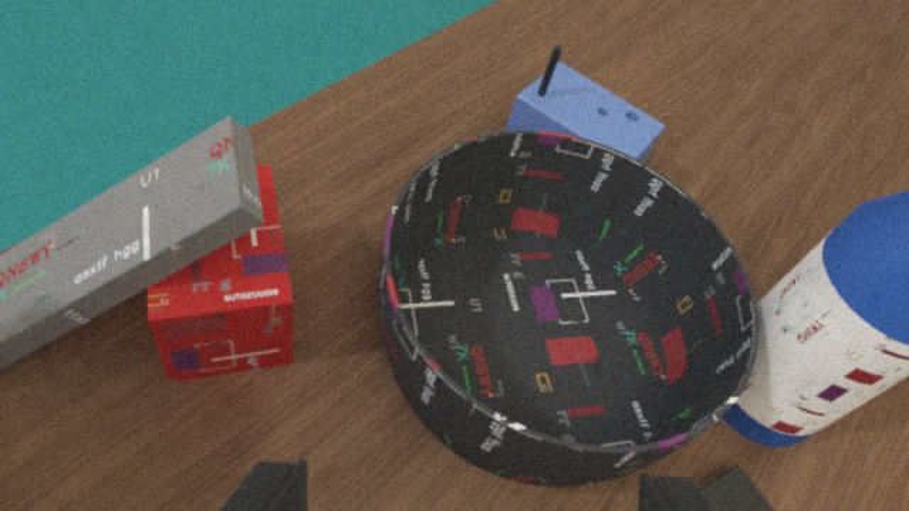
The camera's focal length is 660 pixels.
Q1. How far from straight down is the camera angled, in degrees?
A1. 39°

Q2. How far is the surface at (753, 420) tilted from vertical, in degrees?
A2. 1°

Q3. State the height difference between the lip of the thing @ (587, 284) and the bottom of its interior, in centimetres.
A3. 6.2 cm

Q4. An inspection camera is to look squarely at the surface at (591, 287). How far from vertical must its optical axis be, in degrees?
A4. 0°

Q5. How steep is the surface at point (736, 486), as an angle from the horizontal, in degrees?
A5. 0°

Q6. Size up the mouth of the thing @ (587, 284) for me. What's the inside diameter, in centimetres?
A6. 15.3 cm

